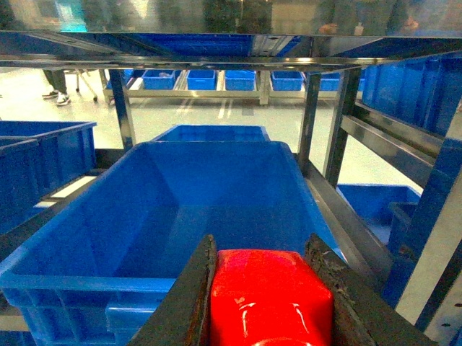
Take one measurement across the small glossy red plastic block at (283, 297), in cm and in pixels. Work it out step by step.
Physical span ≈ 3.1 cm
Edges: (211, 297), (332, 297)
Span in the image = 332 − 211 = 121 px
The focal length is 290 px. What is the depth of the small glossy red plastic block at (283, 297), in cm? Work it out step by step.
Distance from the camera = focal length × physical span / span in the image = 290 × 3.1 / 121 = 7.4 cm
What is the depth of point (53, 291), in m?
0.264
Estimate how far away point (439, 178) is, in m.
0.320
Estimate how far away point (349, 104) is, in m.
0.944
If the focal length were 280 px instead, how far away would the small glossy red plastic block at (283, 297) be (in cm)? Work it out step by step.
Distance from the camera = focal length × physical span / span in the image = 280 × 3.1 / 121 = 7.2 cm
